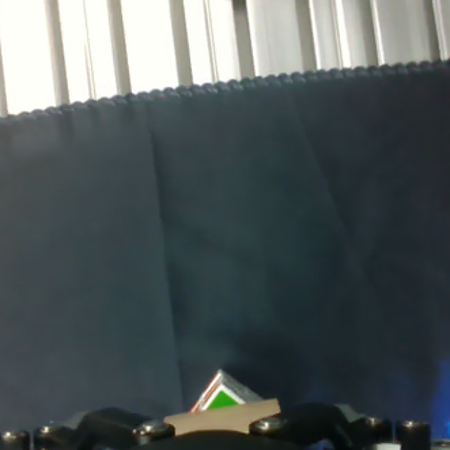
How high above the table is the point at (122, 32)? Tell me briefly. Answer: Its height is 0.000 m.
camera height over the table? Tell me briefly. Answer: It's 0.382 m up.
